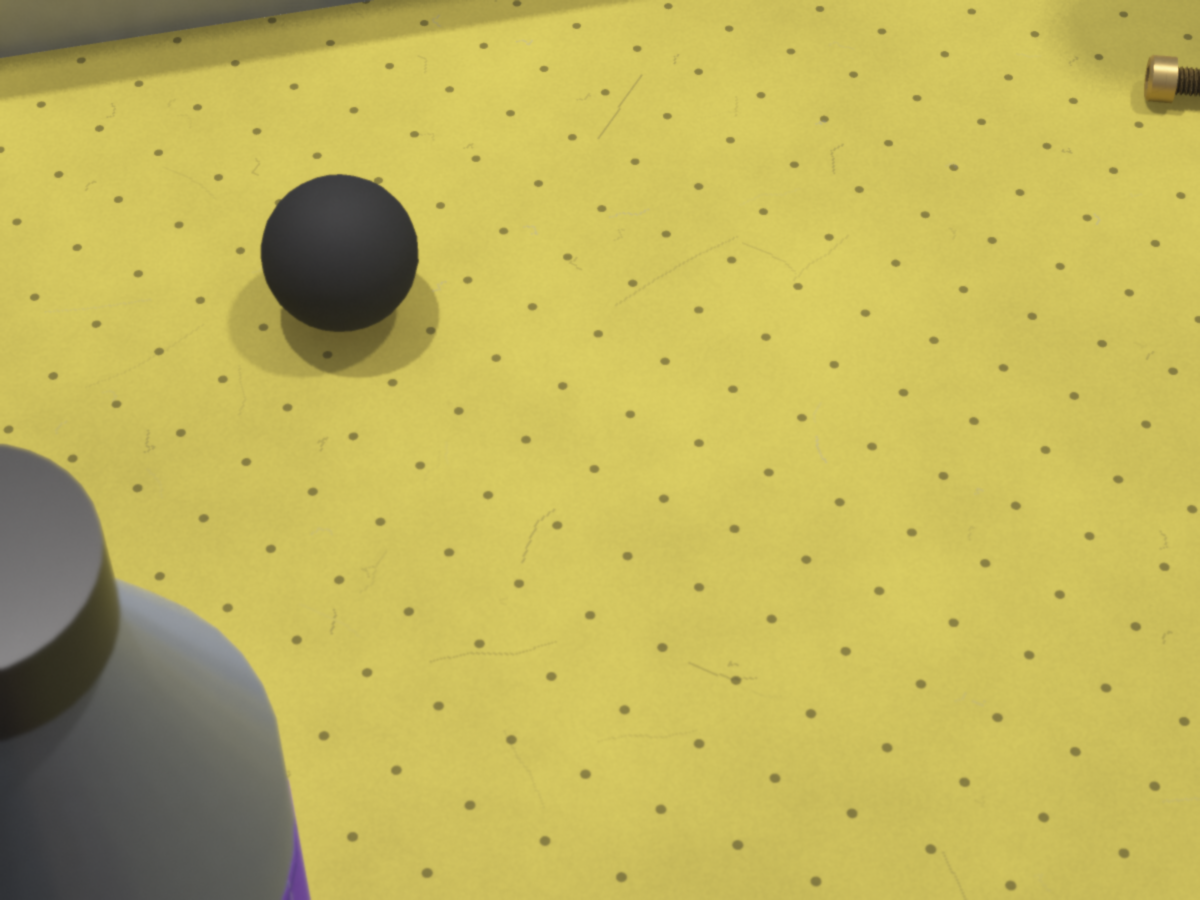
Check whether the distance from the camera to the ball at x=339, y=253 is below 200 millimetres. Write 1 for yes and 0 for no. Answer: 0
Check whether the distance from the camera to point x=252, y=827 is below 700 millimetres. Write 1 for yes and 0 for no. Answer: 1
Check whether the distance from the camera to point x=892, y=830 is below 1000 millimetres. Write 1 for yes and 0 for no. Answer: 1
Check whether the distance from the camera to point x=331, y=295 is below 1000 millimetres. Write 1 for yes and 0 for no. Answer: 1
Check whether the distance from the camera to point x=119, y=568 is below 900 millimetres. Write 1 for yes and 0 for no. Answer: 1
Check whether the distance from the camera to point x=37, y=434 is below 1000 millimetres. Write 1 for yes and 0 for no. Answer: 1
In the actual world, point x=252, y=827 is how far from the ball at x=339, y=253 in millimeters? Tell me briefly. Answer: ~183 millimetres
